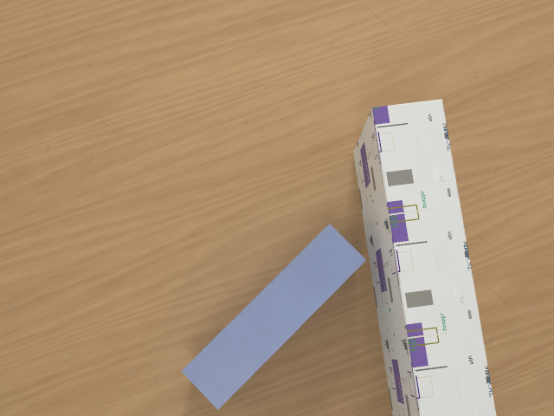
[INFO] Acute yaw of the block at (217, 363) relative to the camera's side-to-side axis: 45°
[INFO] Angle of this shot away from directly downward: 10°
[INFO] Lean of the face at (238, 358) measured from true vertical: 90°
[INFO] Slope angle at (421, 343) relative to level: 0°
